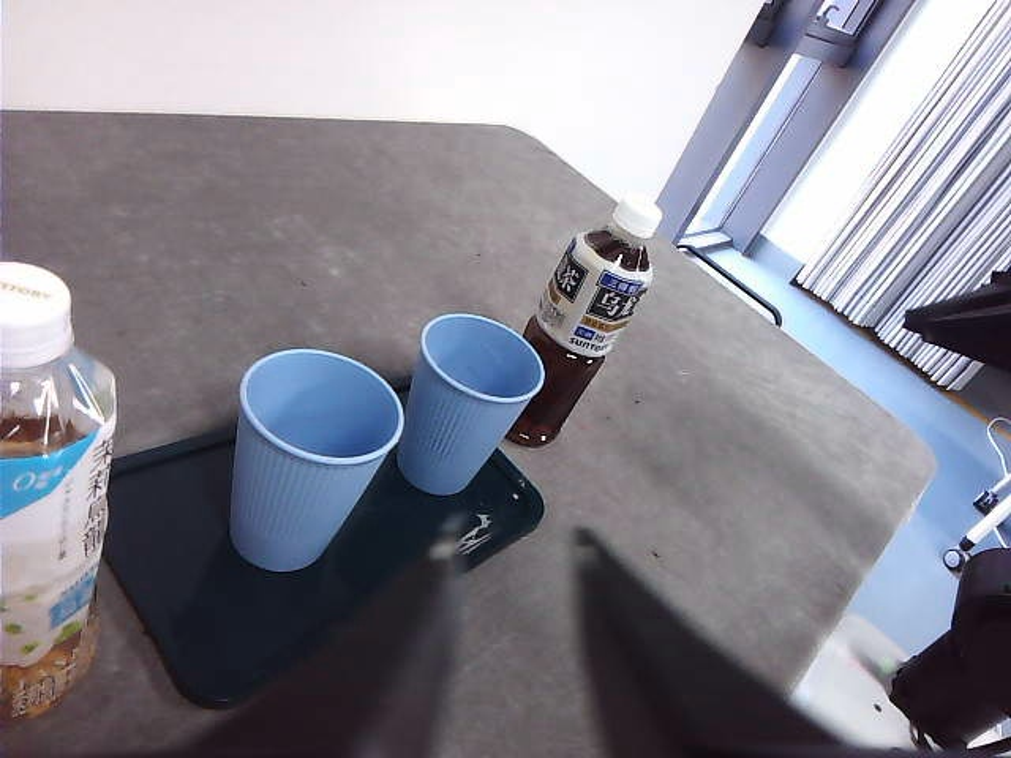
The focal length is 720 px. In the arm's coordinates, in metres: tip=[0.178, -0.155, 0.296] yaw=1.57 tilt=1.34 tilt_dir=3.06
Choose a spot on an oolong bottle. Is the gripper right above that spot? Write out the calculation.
Oolong bottle: at (588, 316)
Going straight down, the gripper lands: below the image
Offset right in the image ≈ 0.099 m
Offset up in the image ≈ 0.361 m
Image right, in the arm's axes = (cos(yaw), sin(yaw)) = (cos(1.57), sin(1.57)) = (0.001, 1.000)
Image up, in the arm's axes = (-sin(yaw), cos(yaw)) = (-1.000, 0.001)
Move = offset right * image right + offset up * image up = 0.099 * (0.001, 1.000) + 0.361 * (-1.000, 0.001) = (-0.361, 0.099) m
Target = tip + move = (0.178, -0.155) + (-0.361, 0.099) = (-0.183, -0.056) m
Distance to move = sqrt((-0.361)^2 + 0.099^2) = 0.374 m
Lined up (within 0.02 m)? 0.374 >= 0.02, so no
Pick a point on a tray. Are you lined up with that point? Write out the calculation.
Tray: at (176, 634)
Going straight down, the gripper lands: below the image
Offset right in the image ≈ -0.091 m
Offset up in the image ≈ 0.145 m
Image right, in the arm's axes = (cos(yaw), sin(yaw)) = (cos(1.57), sin(1.57)) = (0.001, 1.000)
Image up, in the arm's axes = (-sin(yaw), cos(yaw)) = (-1.000, 0.001)
Move = offset right * image right + offset up * image up = -0.091 * (0.001, 1.000) + 0.145 * (-1.000, 0.001) = (-0.145, -0.091) m
Target = tip + move = (0.178, -0.155) + (-0.145, -0.091) = (0.033, -0.246) m
Distance to move = sqrt((-0.145)^2 + (-0.091)^2) = 0.171 m
Lined up (within 0.02 m)? 0.171 >= 0.02, so no
